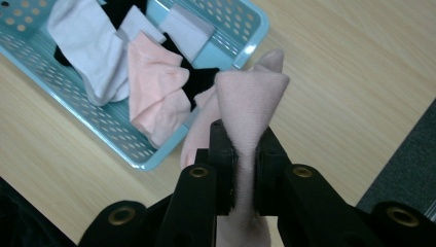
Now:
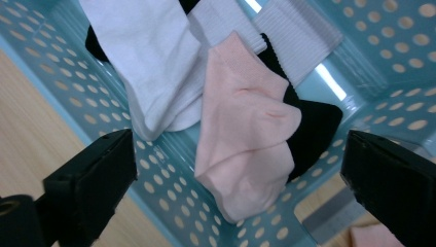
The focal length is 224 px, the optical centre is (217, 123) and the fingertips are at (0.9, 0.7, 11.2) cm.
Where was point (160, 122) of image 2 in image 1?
[105, 93]
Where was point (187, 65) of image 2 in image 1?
[116, 54]
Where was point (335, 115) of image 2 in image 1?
[215, 72]
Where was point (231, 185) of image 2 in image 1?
[154, 124]
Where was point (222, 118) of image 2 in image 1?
[141, 82]
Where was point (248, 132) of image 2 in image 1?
[158, 87]
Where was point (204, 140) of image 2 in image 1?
[131, 96]
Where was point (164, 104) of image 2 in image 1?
[105, 80]
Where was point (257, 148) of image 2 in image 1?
[164, 96]
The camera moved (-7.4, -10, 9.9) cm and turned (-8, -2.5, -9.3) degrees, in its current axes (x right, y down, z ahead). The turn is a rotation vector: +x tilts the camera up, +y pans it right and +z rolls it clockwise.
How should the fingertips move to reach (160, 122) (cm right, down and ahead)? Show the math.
Match in image 1: (105, 93)
Lens distortion: small
Corrected for the turn = (105, 93) rotated by (8, 2.5, 9.3) degrees = (122, 44)
Shift in y = 44 - 122 = -78 px
Pixels from centre = 44 - 123 = -79 px
Depth = (focal length * move down - pixels from centre * move ahead) / shift = (224 * (-10) - (-79) * 9.9) / (-78) = (-2240 - (-782.1)) / (-78) = -1457.9 / (-78) = 18.7 cm
Right of the camera = (x - centre x) * depth / focal length = (160 - 217) * 18.7 / 224 = -4.8 cm
Down from the camera = (y - centre y) * depth / focal length = (122 - 123) * 18.7 / 224 = -0.1 cm
Offset = (right, down, depth) - fingertips = (-4.8, -0.1, 18.7) - (0.9, 0.7, 11.2) = (-5.7, -0.8, 7.5) cm
Is that point where the fingertips would close? no
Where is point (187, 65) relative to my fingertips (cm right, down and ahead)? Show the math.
Match in image 1: (116, 54)
Lens distortion: small
Corrected for the turn = (116, 54) rotated by (8, 2.5, 9.3) degrees = (137, 4)
Shift in y = 4 - 65 = -61 px
Pixels from centre = 4 - 123 = -119 px
Depth = (focal length * move down - pixels from centre * move ahead) / shift = (224 * (-10) - (-119) * 9.9) / (-61) = (-2240 - (-1178.1)) / (-61) = -1061.9 / (-61) = 17.4 cm
Right of the camera = (x - centre x) * depth / focal length = (187 - 217) * 17.4 / 224 = -2.3 cm
Down from the camera = (y - centre y) * depth / focal length = (65 - 123) * 17.4 / 224 = -4.5 cm
Offset = (right, down, depth) - fingertips = (-2.3, -4.5, 17.4) - (0.9, 0.7, 11.2) = (-3.2, -5.2, 6.2) cm
Is that point where the fingertips would close? no
